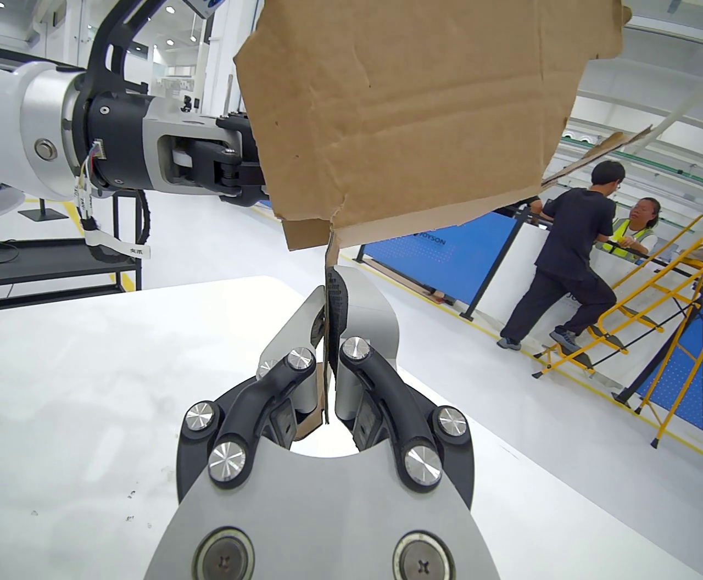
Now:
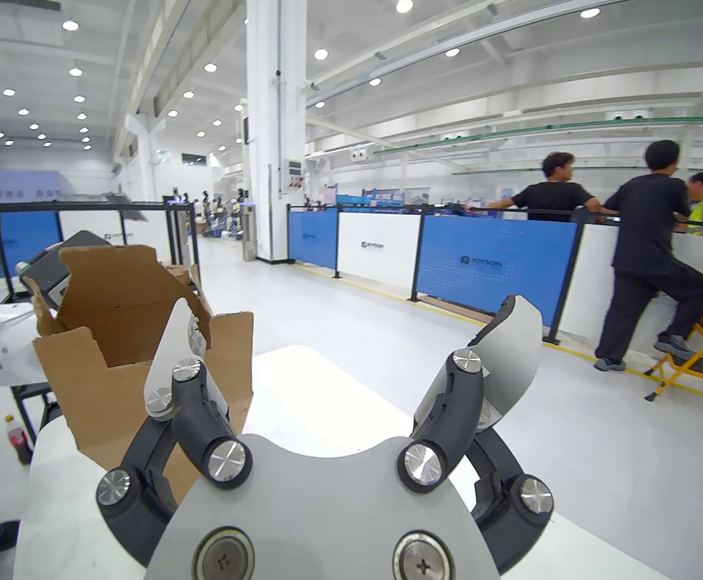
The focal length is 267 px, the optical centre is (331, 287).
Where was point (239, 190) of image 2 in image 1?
[185, 98]
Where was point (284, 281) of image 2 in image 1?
[225, 216]
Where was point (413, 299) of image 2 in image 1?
[358, 259]
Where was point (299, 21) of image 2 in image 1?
out of view
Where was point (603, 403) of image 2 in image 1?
[501, 372]
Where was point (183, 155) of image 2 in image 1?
hidden
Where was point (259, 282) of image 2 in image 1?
[195, 210]
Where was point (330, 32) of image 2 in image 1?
out of view
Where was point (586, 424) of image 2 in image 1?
[487, 386]
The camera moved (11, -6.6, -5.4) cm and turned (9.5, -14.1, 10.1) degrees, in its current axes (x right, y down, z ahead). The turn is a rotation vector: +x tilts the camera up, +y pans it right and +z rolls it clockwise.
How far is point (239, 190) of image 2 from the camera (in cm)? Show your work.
In image 1: (185, 98)
Lens distortion: too large to triangulate
Depth ≈ 519.0 cm
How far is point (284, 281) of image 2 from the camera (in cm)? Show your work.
In image 1: (225, 216)
Lens distortion: small
Without the rotation = (225, 216) rotated by (-9.5, 14.1, -10.1) degrees = (291, 277)
Shift in x = 291 − 284 = 7 px, too small to triangulate
Depth ≈ 386.0 cm
